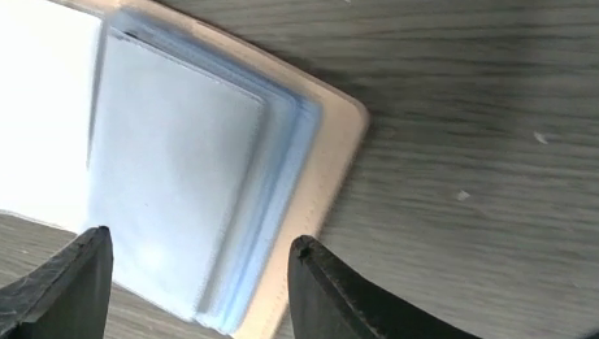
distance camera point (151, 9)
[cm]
16.5 centimetres.

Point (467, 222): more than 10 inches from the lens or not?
No

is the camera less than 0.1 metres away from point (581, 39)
No

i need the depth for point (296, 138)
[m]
Roughly 0.161 metres.

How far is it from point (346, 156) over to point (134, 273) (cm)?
approx 9.2 centimetres

